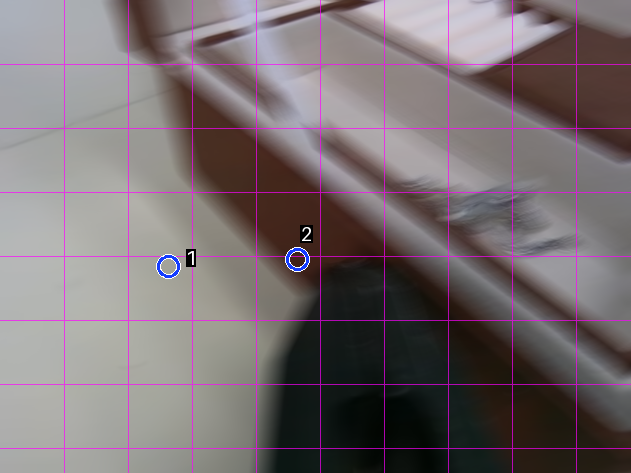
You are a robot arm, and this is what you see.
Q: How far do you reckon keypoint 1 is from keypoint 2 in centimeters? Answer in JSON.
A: {"result_cm": 5.4}
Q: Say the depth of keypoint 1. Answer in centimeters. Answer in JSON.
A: {"result_cm": 14.5}
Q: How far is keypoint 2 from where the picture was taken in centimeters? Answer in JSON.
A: {"result_cm": 12.3}
